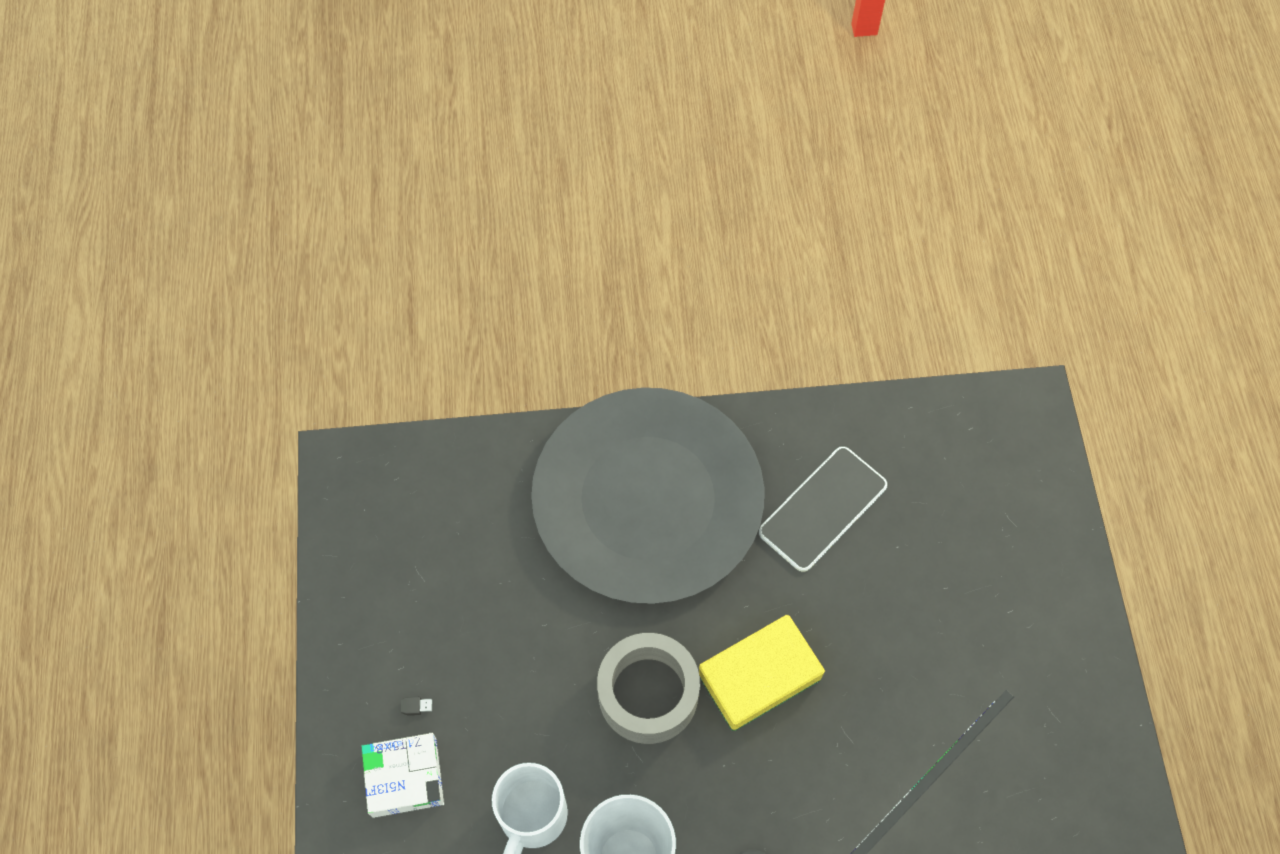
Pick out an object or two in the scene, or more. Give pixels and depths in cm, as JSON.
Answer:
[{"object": "phone", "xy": [822, 509], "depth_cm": 158.3}]

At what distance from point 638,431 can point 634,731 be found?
36.0 centimetres

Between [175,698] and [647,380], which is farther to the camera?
[647,380]

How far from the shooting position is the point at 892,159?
2.724 meters

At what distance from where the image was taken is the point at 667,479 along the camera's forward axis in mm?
1603

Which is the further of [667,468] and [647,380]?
[647,380]

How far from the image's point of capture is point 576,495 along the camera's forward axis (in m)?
1.594

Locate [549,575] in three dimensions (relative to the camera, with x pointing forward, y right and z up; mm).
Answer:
(1560, -100, -165)

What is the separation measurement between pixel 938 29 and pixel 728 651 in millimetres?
1799

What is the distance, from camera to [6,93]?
2795 millimetres

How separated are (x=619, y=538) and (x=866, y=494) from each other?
0.931 ft

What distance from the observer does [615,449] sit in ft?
5.313

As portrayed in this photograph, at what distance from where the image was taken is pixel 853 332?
2564 mm

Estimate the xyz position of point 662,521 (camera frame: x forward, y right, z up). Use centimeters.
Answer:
(158.2, 2.5, -10.6)

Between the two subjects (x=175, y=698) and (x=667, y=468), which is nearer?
(x=667, y=468)

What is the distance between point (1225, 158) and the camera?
8.936ft

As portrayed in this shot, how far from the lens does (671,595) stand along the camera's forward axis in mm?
1529

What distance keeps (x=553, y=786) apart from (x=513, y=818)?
0.052 meters
